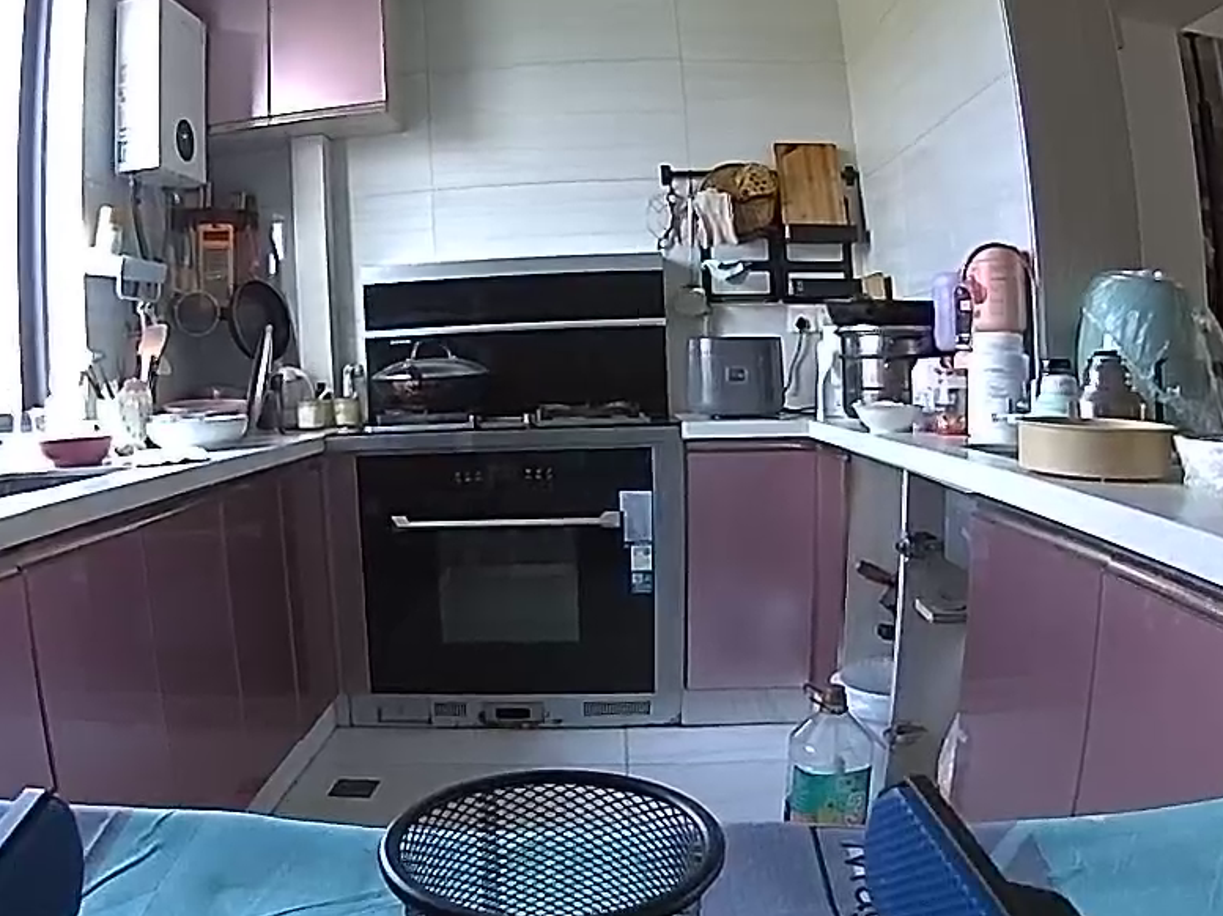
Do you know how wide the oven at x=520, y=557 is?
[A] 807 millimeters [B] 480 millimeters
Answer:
A
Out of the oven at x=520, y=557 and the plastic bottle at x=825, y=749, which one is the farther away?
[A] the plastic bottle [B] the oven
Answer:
B
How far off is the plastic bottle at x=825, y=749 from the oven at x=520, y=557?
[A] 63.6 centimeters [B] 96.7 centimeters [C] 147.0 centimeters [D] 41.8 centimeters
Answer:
B
